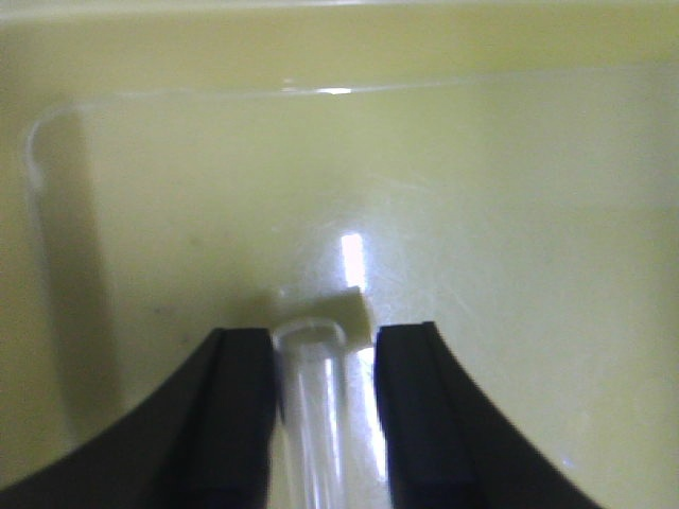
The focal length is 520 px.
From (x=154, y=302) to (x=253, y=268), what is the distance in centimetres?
2.6

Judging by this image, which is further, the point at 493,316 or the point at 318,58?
the point at 493,316

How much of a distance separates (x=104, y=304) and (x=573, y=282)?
0.420 ft

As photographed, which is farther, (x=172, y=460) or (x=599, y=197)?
(x=599, y=197)

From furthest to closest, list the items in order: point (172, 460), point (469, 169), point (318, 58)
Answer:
point (469, 169) > point (318, 58) > point (172, 460)

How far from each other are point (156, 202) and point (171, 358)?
41mm

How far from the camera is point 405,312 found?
0.475 feet

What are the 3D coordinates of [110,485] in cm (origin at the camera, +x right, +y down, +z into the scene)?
(-2.6, 3.0, 6.2)

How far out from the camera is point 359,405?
5.60 inches

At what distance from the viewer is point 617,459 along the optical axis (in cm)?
15.6

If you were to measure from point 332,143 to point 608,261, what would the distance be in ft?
0.284

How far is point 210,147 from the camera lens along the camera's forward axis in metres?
0.133

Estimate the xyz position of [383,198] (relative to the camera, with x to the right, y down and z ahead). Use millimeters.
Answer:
(15, -10, 142)

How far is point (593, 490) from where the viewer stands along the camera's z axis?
15.6 cm

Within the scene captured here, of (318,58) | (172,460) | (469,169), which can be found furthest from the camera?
(469,169)

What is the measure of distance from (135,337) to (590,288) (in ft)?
0.414

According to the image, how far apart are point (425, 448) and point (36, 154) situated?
0.364ft

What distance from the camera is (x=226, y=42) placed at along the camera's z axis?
0.382 ft

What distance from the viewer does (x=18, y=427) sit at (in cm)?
11.9

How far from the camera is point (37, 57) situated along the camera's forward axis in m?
0.114

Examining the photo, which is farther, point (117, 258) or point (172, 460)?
point (117, 258)

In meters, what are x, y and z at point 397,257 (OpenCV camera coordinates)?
(0.019, 0.006, 0.143)

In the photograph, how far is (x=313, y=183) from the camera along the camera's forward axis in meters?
0.138
